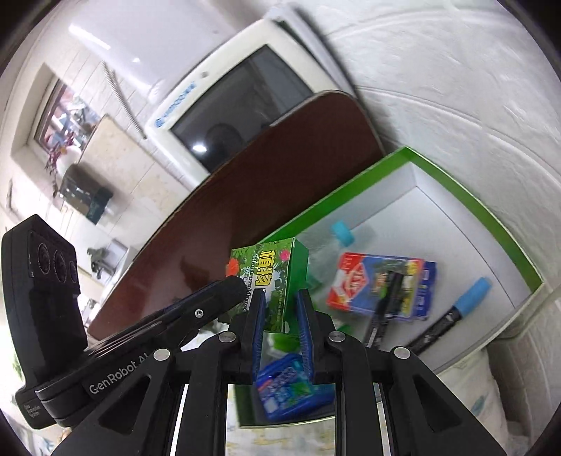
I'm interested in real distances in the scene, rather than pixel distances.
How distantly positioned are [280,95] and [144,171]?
678 millimetres

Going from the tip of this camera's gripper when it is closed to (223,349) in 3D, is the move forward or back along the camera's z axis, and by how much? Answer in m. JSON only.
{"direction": "back", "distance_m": 0.061}

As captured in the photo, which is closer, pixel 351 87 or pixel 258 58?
pixel 258 58

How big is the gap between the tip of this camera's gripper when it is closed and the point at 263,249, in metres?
0.03

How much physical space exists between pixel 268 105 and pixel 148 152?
2.053 feet

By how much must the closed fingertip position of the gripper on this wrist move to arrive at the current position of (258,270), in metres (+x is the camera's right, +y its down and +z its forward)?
(-0.014, -0.018, 0.005)

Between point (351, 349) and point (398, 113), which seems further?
point (398, 113)

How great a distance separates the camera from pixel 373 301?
0.17 meters

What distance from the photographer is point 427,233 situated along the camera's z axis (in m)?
0.20

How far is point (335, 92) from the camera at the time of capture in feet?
0.55

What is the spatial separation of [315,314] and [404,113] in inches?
7.72

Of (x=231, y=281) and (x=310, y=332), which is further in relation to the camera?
(x=231, y=281)

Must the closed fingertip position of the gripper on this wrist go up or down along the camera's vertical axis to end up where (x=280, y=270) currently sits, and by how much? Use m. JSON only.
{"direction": "up", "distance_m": 0.019}

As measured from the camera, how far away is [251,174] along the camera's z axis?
21.4cm

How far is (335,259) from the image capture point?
0.26 m

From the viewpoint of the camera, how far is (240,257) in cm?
14.9

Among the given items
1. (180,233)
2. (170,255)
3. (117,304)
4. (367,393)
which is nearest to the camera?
(367,393)

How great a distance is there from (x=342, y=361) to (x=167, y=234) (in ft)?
0.81

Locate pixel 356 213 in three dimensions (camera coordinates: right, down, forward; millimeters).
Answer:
(94, -33, 251)

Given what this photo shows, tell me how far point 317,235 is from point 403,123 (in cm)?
16.8

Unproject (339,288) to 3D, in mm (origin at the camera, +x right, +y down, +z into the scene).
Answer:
(58, 46, 198)

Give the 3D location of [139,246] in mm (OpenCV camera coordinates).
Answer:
(-652, 28, 853)

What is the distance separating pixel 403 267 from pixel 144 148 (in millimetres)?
804

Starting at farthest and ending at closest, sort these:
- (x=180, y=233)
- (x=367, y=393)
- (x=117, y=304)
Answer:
(x=117, y=304), (x=180, y=233), (x=367, y=393)

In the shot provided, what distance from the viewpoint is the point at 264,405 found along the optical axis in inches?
5.92

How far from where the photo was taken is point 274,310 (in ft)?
0.37

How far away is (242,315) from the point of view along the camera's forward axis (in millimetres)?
95
